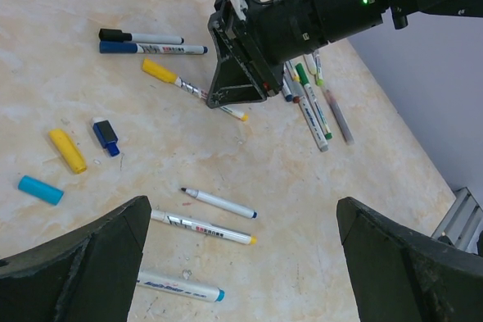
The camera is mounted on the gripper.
The gripper needs to line up with the blue cap at <31, 186>; what side-to-side move does that take? Use a full sentence.
=> The left-right offset of the blue cap at <31, 186> with respect to the end effector is 16.4 cm left.
Would a move to the left bring the gripper in line with the yellow-capped pen at <155, 70>?
=> yes
Tell me whether the jaws would still fall short of the blue cap at <31, 186> once pushed 10 cm along their axis.
=> no
Along the tool's pointing axis, how far past the tip is the yellow-capped pen at <155, 70>? Use a full sentence.
=> Only counting the approach direction, the yellow-capped pen at <155, 70> is forward of the fingertip plane by 23.3 cm.
